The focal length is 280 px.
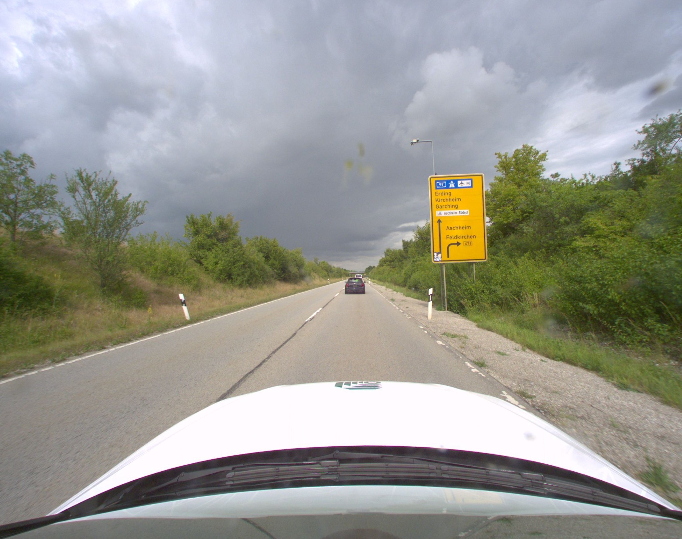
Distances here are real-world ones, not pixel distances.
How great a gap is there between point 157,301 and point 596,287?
54.9 ft

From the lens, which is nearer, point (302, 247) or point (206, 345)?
point (206, 345)

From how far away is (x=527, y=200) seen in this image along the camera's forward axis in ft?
39.4

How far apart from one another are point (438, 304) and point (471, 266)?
8.49 ft

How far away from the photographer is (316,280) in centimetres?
6557

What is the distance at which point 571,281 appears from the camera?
275 inches

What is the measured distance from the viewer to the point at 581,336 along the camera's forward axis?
6289 millimetres

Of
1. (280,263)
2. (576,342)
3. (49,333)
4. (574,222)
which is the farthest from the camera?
(280,263)

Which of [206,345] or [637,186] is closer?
[206,345]

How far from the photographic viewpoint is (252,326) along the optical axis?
876cm

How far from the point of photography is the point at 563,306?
6983mm

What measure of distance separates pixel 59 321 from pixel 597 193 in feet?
63.1

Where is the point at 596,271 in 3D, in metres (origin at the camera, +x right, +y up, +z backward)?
(6.09, -0.04, -6.41)

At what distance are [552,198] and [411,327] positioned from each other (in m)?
8.58

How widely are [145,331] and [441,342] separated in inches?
314

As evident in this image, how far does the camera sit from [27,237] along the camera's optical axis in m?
12.2

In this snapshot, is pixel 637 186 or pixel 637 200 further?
pixel 637 186

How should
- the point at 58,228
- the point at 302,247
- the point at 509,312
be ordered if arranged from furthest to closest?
the point at 302,247 → the point at 58,228 → the point at 509,312

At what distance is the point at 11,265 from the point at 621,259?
1625cm

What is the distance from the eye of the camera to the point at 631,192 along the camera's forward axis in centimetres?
962

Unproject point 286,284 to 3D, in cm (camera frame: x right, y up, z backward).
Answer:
(-731, -198, -3875)

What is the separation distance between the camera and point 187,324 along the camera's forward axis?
961cm

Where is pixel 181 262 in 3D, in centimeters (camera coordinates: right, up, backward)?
(-977, 43, -1791)
